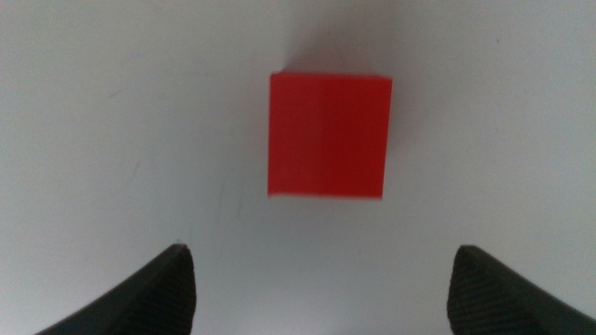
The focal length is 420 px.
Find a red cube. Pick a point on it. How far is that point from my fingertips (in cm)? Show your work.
Where the fingertips would meet: at (317, 283), depth ≈ 11.9 cm
Red cube: at (328, 107), depth ≈ 16.4 cm
Forward = object depth − fingertip depth = 16.4 − 11.9 = 4.5 cm
Right of the fingertips ≈ 0.7 cm
Down from the fingertips ≈ -5.6 cm
Distance = √(forward² + right² + down²) = √(4.5² + 0.7² + (-5.6)²) = 7.2 cm
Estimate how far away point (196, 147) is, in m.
0.224
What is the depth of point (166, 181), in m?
0.230
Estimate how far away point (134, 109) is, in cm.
22.0
